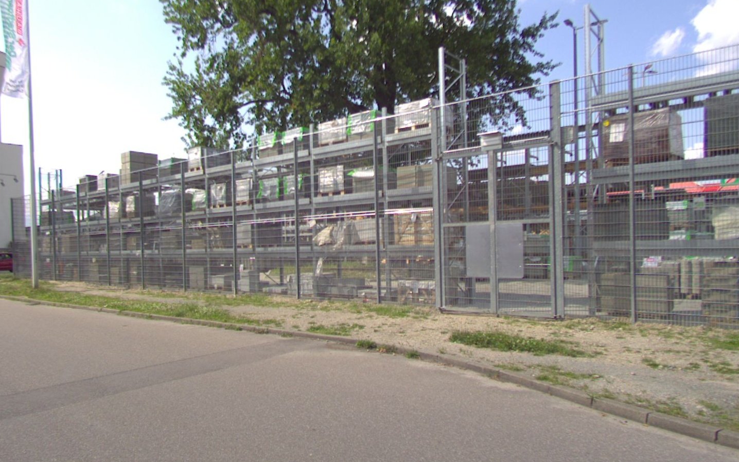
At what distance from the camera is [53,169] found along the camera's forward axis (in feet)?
81.4

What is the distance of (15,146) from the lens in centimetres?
4700

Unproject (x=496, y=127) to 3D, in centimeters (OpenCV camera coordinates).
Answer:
(233, -185, 994)

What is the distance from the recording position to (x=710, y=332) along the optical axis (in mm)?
7877

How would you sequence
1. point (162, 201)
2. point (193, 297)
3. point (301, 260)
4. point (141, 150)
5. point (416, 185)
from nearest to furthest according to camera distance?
point (416, 185) → point (301, 260) → point (193, 297) → point (162, 201) → point (141, 150)

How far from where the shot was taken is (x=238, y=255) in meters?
14.3

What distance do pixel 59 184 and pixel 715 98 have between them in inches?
951

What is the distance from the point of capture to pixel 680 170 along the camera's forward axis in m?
8.97

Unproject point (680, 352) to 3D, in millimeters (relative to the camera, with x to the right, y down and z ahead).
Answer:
(3757, 1441, 6681)

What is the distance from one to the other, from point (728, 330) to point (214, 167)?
42.7 ft

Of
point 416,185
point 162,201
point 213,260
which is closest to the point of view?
point 416,185

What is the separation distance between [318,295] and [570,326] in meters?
6.11

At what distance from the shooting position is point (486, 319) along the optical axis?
946 cm

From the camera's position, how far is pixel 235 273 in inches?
567

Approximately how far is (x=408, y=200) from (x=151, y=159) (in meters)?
11.8

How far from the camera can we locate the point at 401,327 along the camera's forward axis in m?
8.70

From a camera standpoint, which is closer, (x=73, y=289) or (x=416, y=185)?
(x=416, y=185)

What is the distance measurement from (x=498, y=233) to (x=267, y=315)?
15.4ft

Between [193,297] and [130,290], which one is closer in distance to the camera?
[193,297]

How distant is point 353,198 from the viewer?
12601 mm

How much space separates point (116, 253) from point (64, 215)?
318 inches

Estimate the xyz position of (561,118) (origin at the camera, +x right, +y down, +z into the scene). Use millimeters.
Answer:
(3292, -1888, 9398)

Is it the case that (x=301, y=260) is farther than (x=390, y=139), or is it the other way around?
(x=301, y=260)
